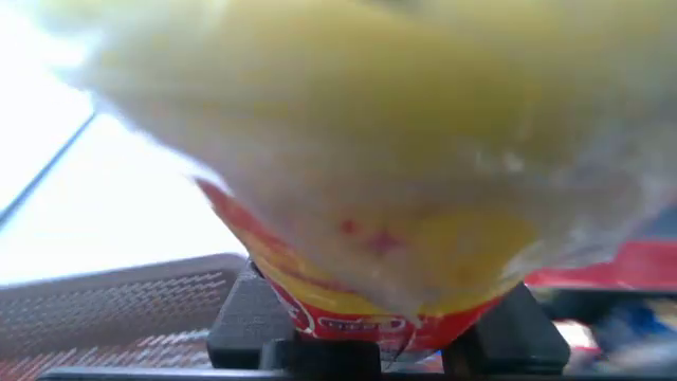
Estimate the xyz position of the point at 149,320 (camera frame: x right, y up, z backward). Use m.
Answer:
(-0.183, -0.121, -0.332)

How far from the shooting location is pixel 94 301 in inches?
12.34

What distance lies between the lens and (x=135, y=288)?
313 millimetres

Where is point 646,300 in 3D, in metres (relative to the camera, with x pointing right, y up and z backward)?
(0.239, -0.081, -0.265)

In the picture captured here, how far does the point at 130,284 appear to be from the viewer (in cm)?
31.1

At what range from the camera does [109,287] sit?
0.31 metres

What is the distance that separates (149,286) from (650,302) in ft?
1.36

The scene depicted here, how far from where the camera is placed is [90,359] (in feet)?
1.10

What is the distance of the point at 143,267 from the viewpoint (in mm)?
311

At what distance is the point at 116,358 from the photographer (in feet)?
1.10

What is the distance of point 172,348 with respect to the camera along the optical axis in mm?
337

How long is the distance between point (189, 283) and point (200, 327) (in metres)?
0.06

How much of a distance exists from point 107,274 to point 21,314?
8.8cm

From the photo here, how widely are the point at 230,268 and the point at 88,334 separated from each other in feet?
0.52

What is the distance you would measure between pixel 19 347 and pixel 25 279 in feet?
0.27

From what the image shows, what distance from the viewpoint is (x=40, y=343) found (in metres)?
0.33

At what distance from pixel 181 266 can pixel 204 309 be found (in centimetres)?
5.3

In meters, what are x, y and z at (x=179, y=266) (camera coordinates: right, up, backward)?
(-0.145, -0.064, -0.313)
